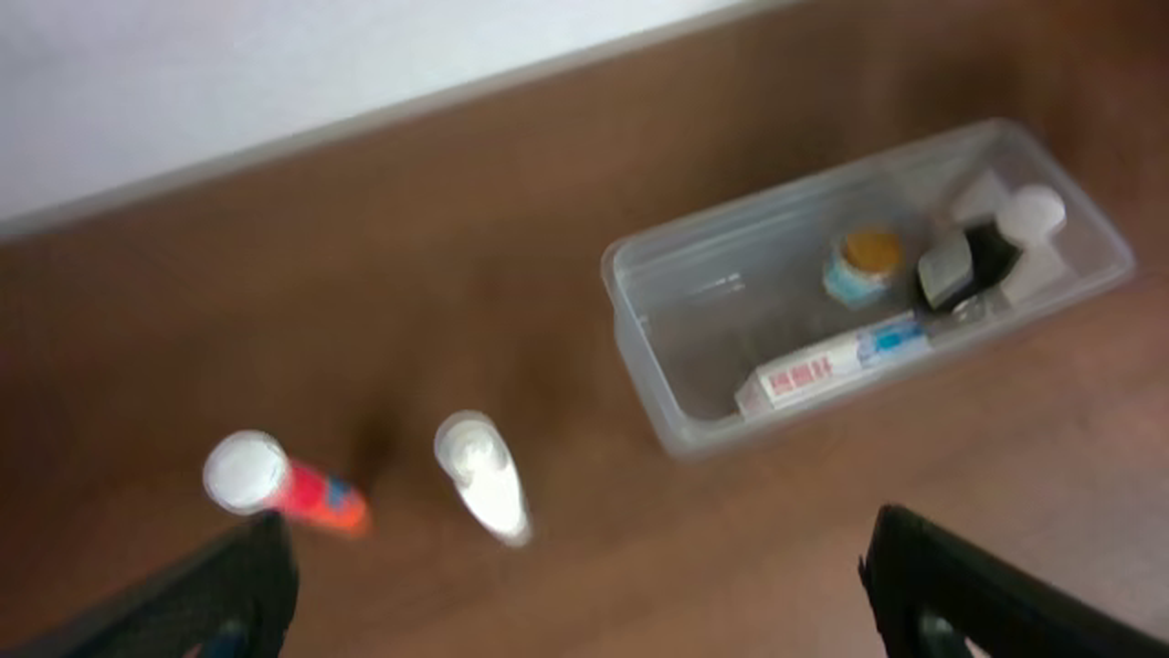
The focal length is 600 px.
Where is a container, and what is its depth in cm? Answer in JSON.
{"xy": [724, 304], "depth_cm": 46.6}
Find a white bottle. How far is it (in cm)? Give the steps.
Pixel: (472, 454)
Opposite edges: (460, 497), (515, 463)
Span in the image = √((515 − 460)² + (497 − 463)²) = 65 px
Physical span ≈ 3.2 cm
Distance from the camera = focal length × physical span ÷ span in the image = 600 × 3.2 ÷ 65 = 29.5 cm
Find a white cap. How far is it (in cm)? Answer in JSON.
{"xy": [245, 468], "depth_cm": 27.8}
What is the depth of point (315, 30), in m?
0.46
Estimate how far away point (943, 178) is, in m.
0.44
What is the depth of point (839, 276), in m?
0.44
